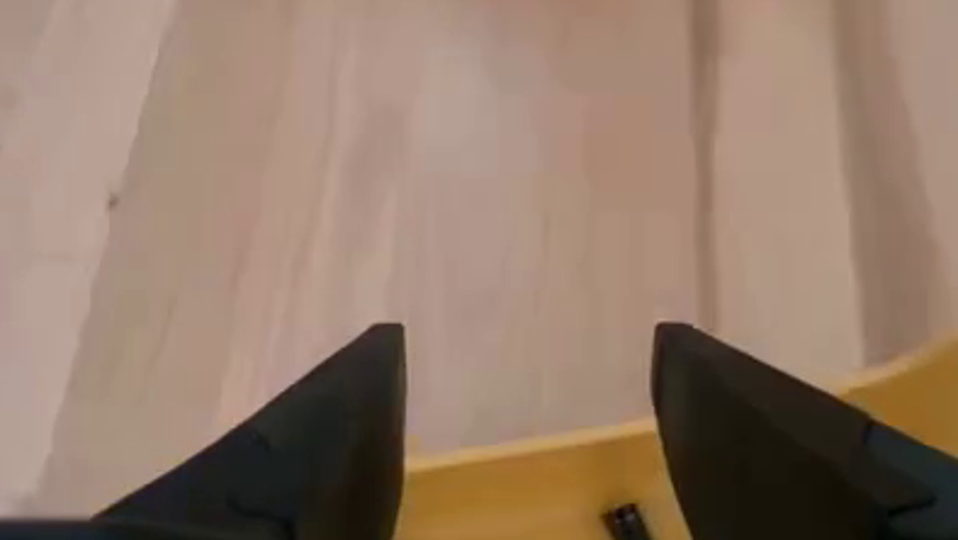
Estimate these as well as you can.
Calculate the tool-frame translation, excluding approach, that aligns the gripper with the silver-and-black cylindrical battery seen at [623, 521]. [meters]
Right: 0.032 m / down: 0.089 m.

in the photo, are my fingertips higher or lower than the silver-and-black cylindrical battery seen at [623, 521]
Higher.

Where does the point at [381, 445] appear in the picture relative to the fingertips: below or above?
Below.

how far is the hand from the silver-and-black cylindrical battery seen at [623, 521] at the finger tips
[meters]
0.120 m.

